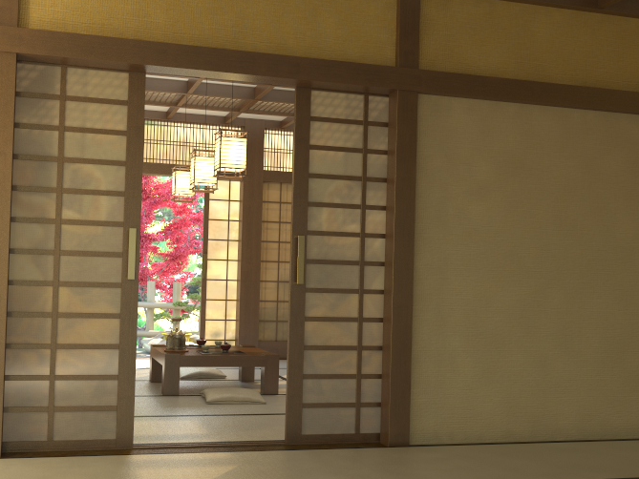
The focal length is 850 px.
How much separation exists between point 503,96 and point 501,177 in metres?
0.53

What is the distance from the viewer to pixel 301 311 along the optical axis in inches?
208

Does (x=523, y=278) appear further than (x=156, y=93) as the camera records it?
No

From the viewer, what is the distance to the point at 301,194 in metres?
5.31

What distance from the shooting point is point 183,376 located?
26.9 feet

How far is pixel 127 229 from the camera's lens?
16.3 ft

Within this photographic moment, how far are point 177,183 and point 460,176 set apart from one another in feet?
13.2

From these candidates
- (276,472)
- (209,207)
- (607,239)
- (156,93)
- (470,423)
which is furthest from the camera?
(209,207)

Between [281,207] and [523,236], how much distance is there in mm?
5383

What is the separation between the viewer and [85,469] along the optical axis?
14.1ft

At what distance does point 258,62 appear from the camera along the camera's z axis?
5054mm

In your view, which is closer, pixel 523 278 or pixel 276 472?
pixel 276 472

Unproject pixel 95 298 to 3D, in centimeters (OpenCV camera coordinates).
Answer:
(-131, 34, 490)

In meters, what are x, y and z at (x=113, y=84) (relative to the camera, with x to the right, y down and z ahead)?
(-1.22, -0.92, 4.97)

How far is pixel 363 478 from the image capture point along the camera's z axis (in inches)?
171

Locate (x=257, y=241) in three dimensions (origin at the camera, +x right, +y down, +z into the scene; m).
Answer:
(-0.77, 0.03, 10.49)

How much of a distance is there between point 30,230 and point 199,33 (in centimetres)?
152

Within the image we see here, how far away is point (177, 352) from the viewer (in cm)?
734

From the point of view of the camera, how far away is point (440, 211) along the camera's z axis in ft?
17.9

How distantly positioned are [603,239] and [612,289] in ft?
1.13

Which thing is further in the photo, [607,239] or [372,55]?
[607,239]

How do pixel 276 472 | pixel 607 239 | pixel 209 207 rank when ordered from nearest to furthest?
pixel 276 472, pixel 607 239, pixel 209 207

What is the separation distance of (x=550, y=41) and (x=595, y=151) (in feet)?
2.63
